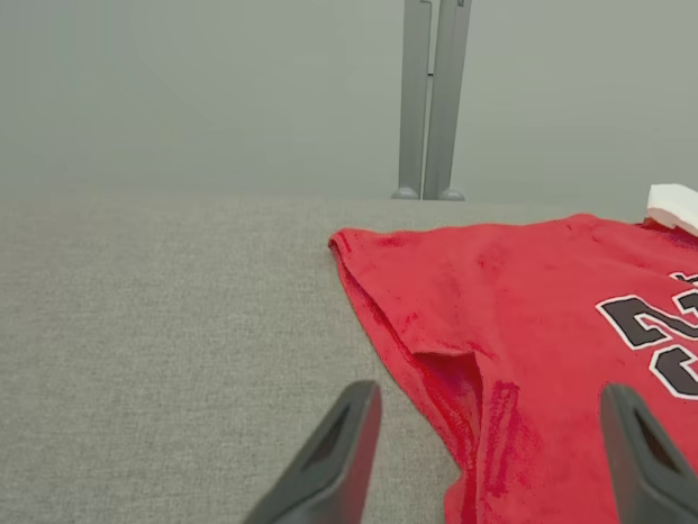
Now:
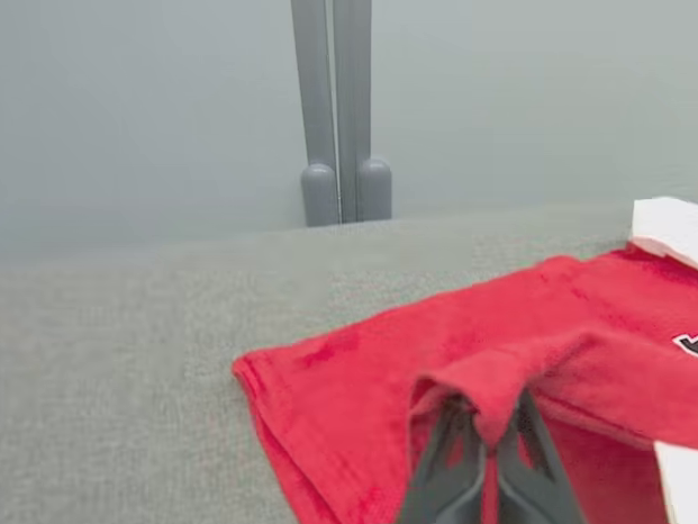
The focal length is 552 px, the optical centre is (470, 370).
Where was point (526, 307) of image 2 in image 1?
[552, 239]
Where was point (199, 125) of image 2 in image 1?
[317, 145]
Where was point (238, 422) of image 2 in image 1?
[327, 273]
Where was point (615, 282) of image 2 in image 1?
[627, 235]
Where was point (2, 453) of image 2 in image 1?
[165, 267]
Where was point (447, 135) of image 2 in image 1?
[515, 175]
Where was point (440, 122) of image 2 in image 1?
[509, 163]
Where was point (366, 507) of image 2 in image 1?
[410, 321]
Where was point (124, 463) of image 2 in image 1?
[246, 282]
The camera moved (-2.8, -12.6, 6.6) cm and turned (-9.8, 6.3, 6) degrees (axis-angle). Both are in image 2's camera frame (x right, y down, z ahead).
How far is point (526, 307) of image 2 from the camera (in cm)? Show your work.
In image 1: (552, 239)
Lens distortion: small
Corrected for the turn = (552, 239) rotated by (9.8, -6.3, -6) degrees = (474, 131)
Shift in y = 131 - 307 = -176 px
Pixels from centre = 131 - 370 = -239 px
Depth = (focal length · move down - pixels from centre · move ahead) / shift = (552 · (-12.6) - (-239) · 6.6) / (-176) = (-6955.2 - (-1577.4)) / (-176) = -5377.8 / (-176) = 30.6 cm
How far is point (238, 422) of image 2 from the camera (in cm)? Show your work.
In image 1: (327, 273)
Lens distortion: small
Corrected for the turn = (327, 273) rotated by (9.8, -6.3, -6) degrees = (236, 187)
Shift in y = 187 - 422 = -235 px
Pixels from centre = 187 - 370 = -183 px
Depth = (focal length · move down - pixels from centre · move ahead) / shift = (552 · (-12.6) - (-183) · 6.6) / (-235) = (-6955.2 - (-1207.8)) / (-235) = -5747.4 / (-235) = 24.5 cm
